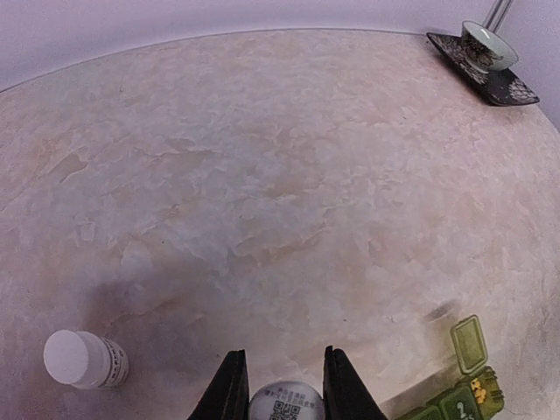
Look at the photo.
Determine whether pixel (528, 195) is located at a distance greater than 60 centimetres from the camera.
no
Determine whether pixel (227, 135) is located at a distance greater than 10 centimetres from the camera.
yes
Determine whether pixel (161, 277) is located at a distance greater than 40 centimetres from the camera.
no
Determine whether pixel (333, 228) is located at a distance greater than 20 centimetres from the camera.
yes
